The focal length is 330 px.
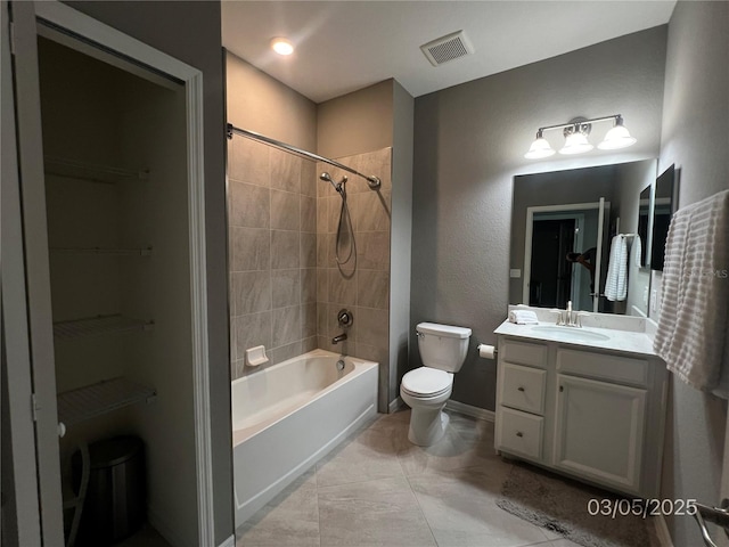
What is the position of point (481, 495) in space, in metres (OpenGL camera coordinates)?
(0.65, -1.23, -1.81)

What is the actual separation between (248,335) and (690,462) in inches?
94.8

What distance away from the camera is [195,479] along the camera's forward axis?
1.34 metres

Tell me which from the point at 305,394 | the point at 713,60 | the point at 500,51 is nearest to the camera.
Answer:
the point at 713,60

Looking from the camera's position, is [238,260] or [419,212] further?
[419,212]

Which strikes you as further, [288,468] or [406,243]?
[406,243]

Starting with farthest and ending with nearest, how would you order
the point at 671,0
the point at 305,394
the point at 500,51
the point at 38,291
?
the point at 305,394, the point at 500,51, the point at 671,0, the point at 38,291

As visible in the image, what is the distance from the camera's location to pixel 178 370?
1352mm

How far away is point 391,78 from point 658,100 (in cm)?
169

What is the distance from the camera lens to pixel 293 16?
1.84 m

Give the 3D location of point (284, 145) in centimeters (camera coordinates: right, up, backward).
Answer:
(-48, 76, -193)

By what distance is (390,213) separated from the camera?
2549 mm

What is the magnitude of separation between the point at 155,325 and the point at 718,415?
2078 millimetres

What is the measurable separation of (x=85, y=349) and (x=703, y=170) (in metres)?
2.70

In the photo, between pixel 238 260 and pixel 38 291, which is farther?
pixel 238 260

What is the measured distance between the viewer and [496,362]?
2.56m

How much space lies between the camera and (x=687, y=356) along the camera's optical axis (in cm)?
103

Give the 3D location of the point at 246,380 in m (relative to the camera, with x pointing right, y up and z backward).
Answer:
(-0.87, -0.78, -2.39)

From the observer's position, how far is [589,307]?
218 cm

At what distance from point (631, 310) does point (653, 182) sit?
30.4 inches

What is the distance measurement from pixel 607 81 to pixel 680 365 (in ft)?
6.07

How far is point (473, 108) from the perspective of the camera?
252 centimetres

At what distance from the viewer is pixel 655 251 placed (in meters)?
1.75
